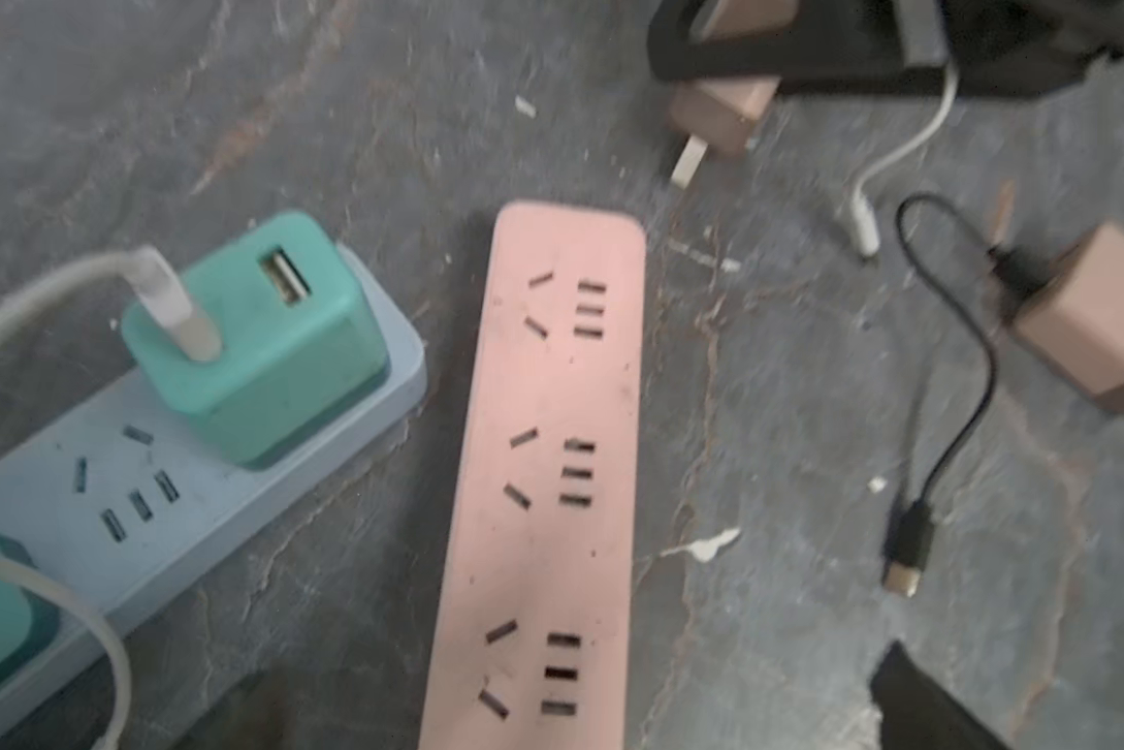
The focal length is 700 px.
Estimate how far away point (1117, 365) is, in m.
0.21
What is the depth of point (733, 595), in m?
0.19
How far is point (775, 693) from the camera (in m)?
0.19
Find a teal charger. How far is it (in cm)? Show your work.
Pixel: (299, 364)
Edges: (206, 257), (317, 429)
Size in pixels = √((317 − 206)² + (429 − 257)²) = 205 px
Actual size ≈ 4.3 cm
Distance = focal length × actual size ÷ size in pixels = 700 × 4.3 ÷ 205 = 14.7 cm
